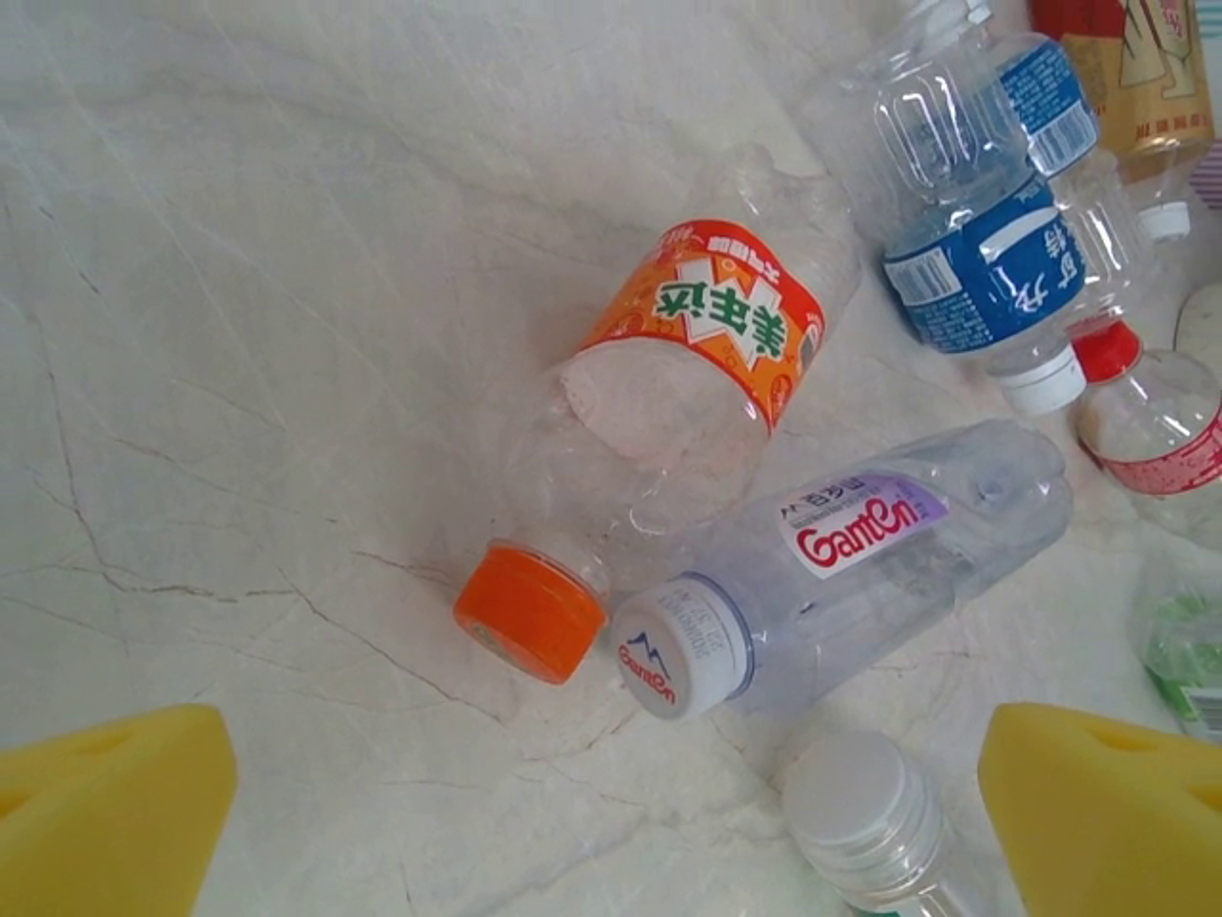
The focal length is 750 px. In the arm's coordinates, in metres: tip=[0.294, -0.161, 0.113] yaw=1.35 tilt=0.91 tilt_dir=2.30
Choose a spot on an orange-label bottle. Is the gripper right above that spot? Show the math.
Orange-label bottle: pixel (697, 335)
Where the gripper would land: (352, 701)
Offset right in the image ≈ 0.052 m
Offset up in the image ≈ 0.079 m
Image right, in the arm's axes = (cos(yaw), sin(yaw)) = (cos(1.35), sin(1.35)) = (0.219, 0.976)
Image up, in the arm's axes = (-sin(yaw), cos(yaw)) = (-0.976, 0.219)
Move = offset right × image right + offset up × image up = 0.052 × (0.219, 0.976) + 0.079 × (-0.976, 0.219) = (-0.066, 0.068) m
Goal = tip + move = (0.294, -0.161) + (-0.066, 0.068) = (0.228, -0.093) m
Distance to move = √((-0.066)² + 0.068²) = 0.095 m
Lined up (within 0.02 m)? 0.095 ≥ 0.02, so no
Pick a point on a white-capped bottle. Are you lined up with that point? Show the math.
White-capped bottle: pixel (860, 554)
Where the gripper would land: (352, 701)
Offset right in the image ≈ 0.109 m
Offset up in the image ≈ 0.034 m
Image right, in the arm's axes = (cos(yaw), sin(yaw)) = (cos(1.35), sin(1.35)) = (0.219, 0.976)
Image up, in the arm's axes = (-sin(yaw), cos(yaw)) = (-0.976, 0.219)
Move = offset right × image right + offset up × image up = 0.109 × (0.219, 0.976) + 0.034 × (-0.976, 0.219) = (-0.009, 0.114) m
Goal = tip + move = (0.294, -0.161) + (-0.009, 0.114) = (0.285, -0.047) m
Distance to move = √((-0.009)² + 0.114²) = 0.114 m
Lined up (within 0.02 m)? 0.114 ≥ 0.02, so no
